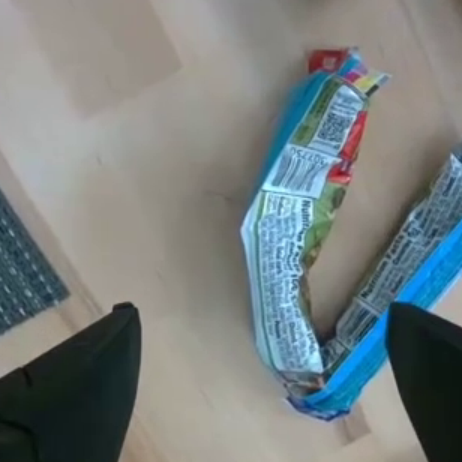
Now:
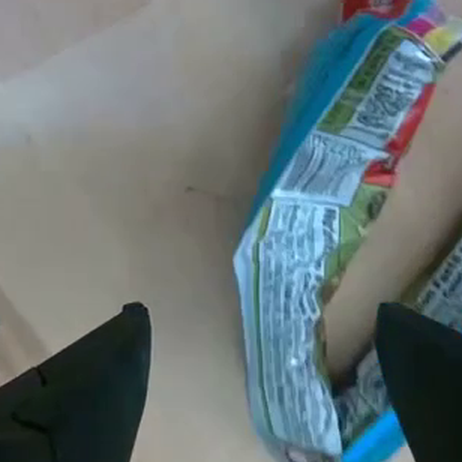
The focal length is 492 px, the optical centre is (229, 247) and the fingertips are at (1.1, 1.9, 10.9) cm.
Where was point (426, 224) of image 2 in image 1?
[380, 215]
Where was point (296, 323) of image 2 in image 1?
[285, 276]
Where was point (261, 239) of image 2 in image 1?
[259, 219]
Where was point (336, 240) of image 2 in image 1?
[311, 221]
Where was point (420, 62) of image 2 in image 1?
[353, 97]
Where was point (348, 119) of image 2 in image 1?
[312, 135]
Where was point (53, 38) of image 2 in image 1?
[120, 91]
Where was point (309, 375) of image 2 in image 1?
[296, 314]
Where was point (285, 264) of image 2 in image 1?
[276, 236]
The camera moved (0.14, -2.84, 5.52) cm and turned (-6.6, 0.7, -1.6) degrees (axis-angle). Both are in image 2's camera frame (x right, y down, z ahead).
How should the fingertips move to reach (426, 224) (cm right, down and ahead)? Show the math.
In image 1: (380, 215)
Lens distortion: small
Without the rotation = (380, 215) rotated by (6.6, -0.7, 1.6) degrees = (377, 162)
Disparity in y = 162 - 224 = -62 px
Pixels from centre = 162 - 247 = -85 px
Depth = (focal length * move down - pixels from centre * move ahead) / disparity = (492 * (-2.84) - (-85) * 5.52) / (-62) = (-1397.28 - (-469.2)) / (-62) = -928.08 / (-62) = 15.0 cm
Right of the camera = (x - centre x) * depth / focal length = (426 - 229) * 15.0 / 492 = 6.0 cm
Down from the camera = (y - centre y) * depth / focal length = (224 - 247) * 15.0 / 492 = -0.7 cm
From the fingertips = (right, down, depth) - fingertips = (6.0, -0.7, 15.0) - (1.1, 1.9, 10.9) = (4.9, -2.6, 4.1) cm
Between the fingers? no
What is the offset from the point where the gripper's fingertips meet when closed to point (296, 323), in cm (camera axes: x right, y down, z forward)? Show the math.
In image 1: (285, 276)
Lens distortion: small
Without the rotation = (285, 276) rotated by (6.6, -0.7, 1.6) degrees = (279, 221)
Disparity in y = 221 - 323 = -102 px
Pixels from centre = 221 - 247 = -26 px
Depth = (focal length * move down - pixels from centre * move ahead) / disparity = (492 * (-2.84) - (-26) * 5.52) / (-102) = (-1397.28 - (-143.52)) / (-102) = -1253.76 / (-102) = 12.3 cm
Right of the camera = (x - centre x) * depth / focal length = (296 - 229) * 12.3 / 492 = 1.7 cm
Down from the camera = (y - centre y) * depth / focal length = (323 - 247) * 12.3 / 492 = 1.9 cm
From the fingertips = (right, down, depth) - fingertips = (1.7, 1.9, 12.3) - (1.1, 1.9, 10.9) = (0.6, 0.0, 1.4) cm
Between the fingers? maybe
